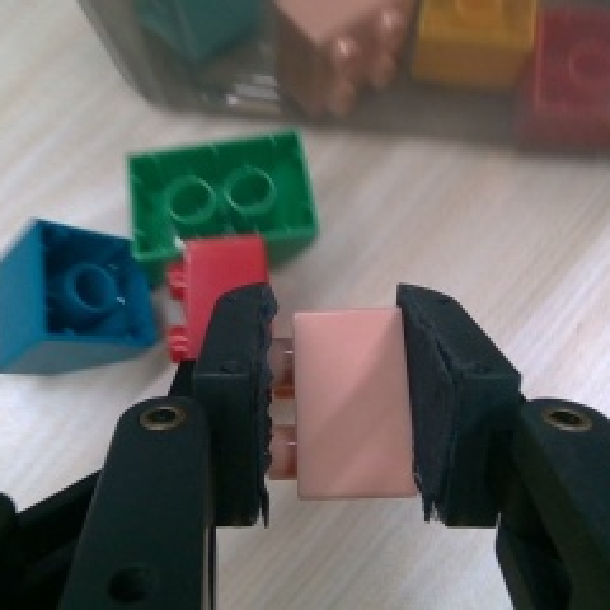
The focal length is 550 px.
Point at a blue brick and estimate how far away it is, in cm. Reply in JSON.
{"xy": [74, 324], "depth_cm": 14.2}
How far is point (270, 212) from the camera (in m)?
0.147
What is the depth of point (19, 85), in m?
0.191
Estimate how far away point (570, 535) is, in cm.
5.6
